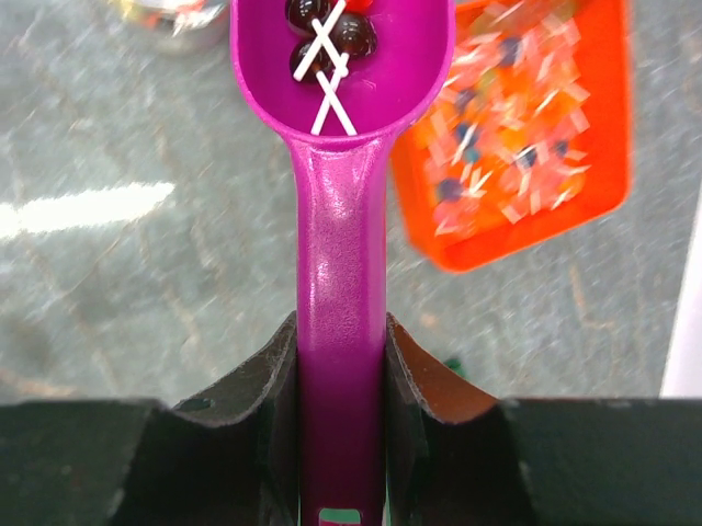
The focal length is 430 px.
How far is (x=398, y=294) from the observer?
39.5 cm

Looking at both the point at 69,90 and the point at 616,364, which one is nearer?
the point at 69,90

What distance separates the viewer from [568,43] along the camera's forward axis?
1.163ft

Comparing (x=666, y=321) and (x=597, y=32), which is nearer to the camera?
(x=597, y=32)

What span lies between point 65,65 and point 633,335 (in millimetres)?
611

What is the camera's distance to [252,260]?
1.136 ft

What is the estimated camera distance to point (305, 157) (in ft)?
0.339

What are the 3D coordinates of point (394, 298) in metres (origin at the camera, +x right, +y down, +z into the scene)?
(0.041, 0.032, 0.396)

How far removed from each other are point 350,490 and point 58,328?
30.3 centimetres

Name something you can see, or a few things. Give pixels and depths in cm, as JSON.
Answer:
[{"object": "purple scoop", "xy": [340, 219], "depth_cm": 10.4}, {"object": "orange tray", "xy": [527, 143], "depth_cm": 37.3}]

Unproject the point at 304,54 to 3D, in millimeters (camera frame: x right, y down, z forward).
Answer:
(-13, -62, 126)

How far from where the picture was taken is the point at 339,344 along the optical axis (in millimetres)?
107

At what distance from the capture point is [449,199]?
370 millimetres

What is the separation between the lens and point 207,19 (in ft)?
0.797

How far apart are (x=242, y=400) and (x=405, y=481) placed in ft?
0.106

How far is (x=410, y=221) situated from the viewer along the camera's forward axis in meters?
0.364

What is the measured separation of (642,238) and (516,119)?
22.5cm
